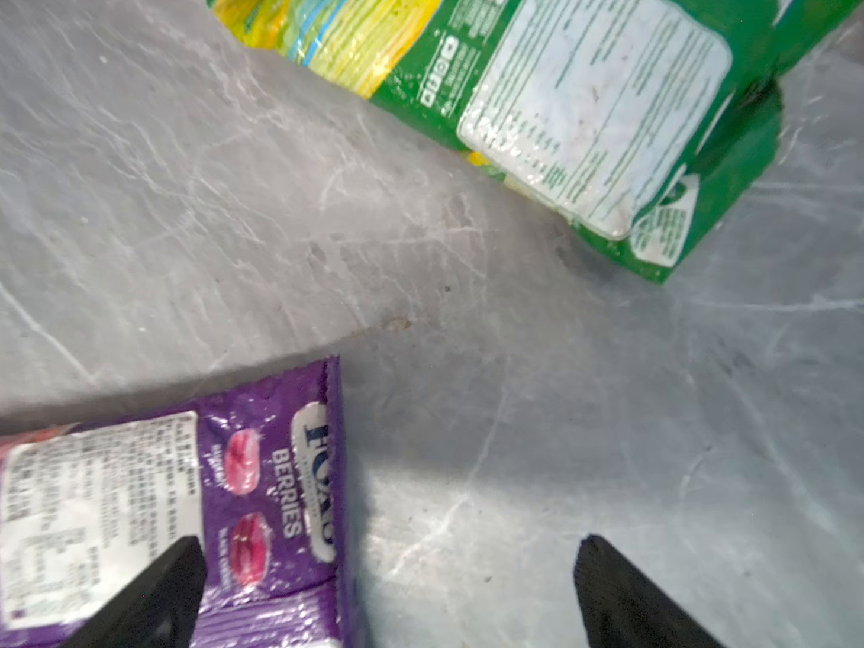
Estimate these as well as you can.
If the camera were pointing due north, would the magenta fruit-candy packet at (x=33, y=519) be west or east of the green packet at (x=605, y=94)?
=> west
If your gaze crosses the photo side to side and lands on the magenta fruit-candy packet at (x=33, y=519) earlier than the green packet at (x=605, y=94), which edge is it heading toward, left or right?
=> right
